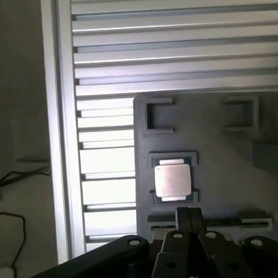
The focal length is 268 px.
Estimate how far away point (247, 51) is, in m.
0.322
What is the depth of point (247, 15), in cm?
32.2
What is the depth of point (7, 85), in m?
1.118
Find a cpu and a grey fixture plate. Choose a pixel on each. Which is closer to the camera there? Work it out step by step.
Cpu: at (173, 180), depth ≈ 30.3 cm
Grey fixture plate: at (270, 171), depth ≈ 26.0 cm
Compare the depths: 26.0 < 30.3
Closer: grey fixture plate
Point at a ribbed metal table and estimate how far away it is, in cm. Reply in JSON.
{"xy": [196, 42], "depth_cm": 32.3}
